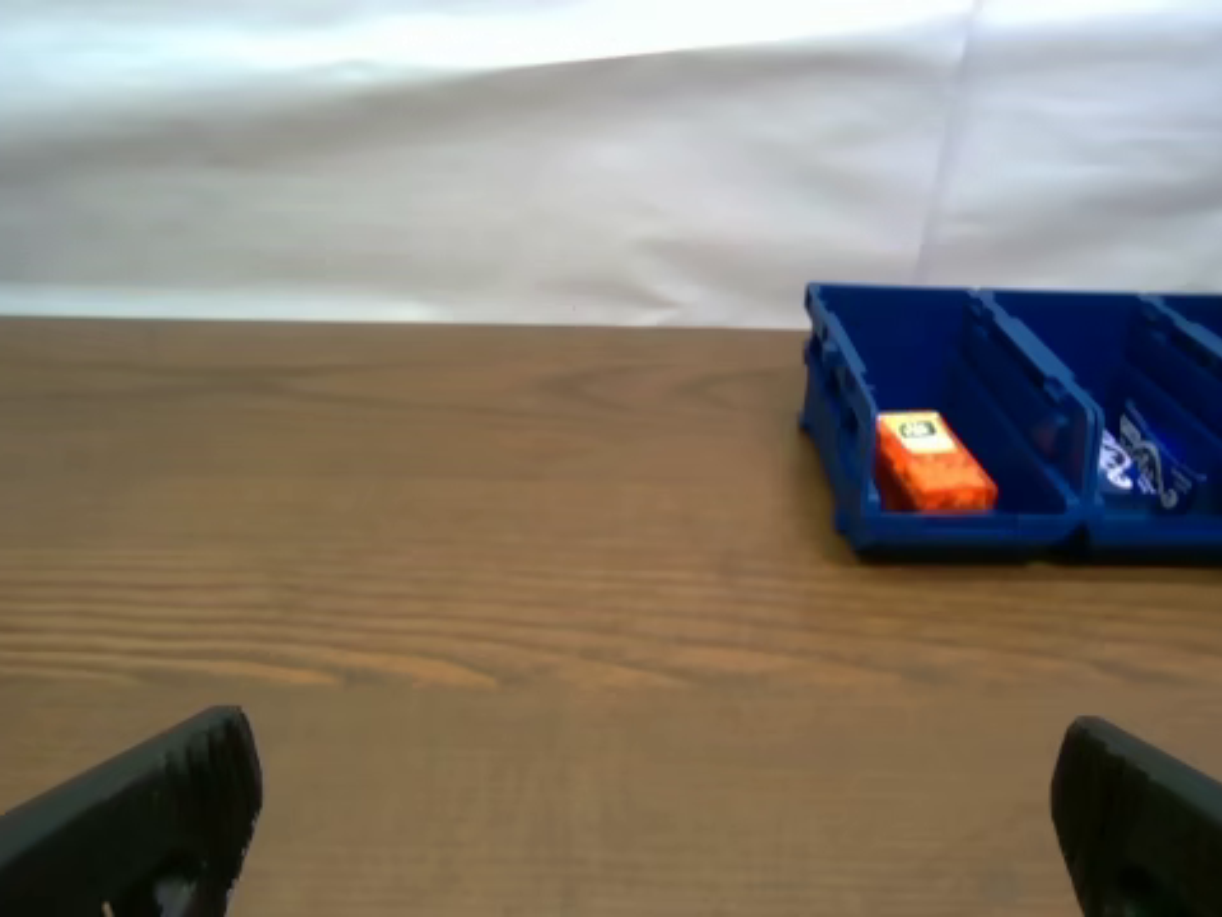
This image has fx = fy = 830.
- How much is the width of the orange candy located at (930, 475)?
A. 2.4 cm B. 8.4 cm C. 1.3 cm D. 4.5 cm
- D
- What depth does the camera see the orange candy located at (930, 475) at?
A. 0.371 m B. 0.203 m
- A
